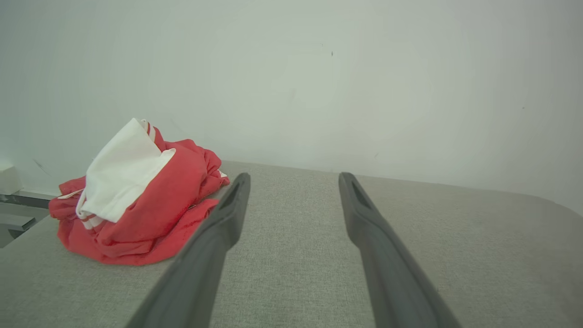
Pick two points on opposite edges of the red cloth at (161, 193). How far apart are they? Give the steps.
Real span ≈ 21.9 cm
Edge pixels: (77, 253), (216, 155)
Apparent span = √((216 - 77)² + (253 - 155)²) = 170 px
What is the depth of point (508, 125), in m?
0.61
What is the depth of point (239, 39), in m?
0.53
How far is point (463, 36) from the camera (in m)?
0.52
